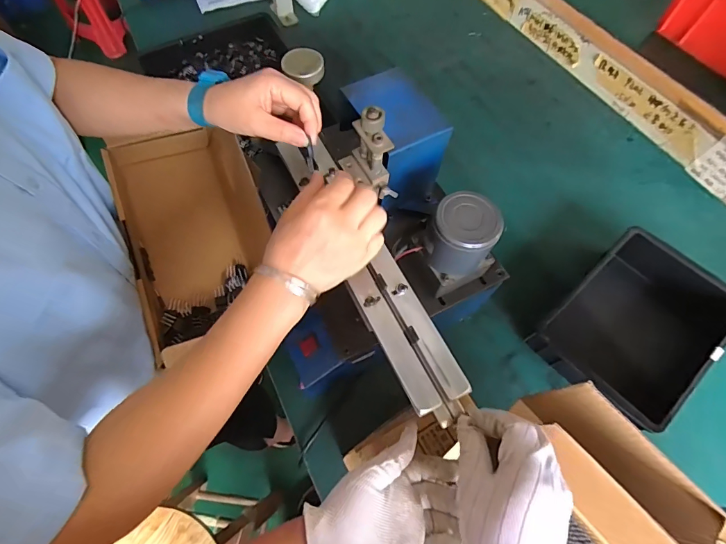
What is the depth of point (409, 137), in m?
0.516
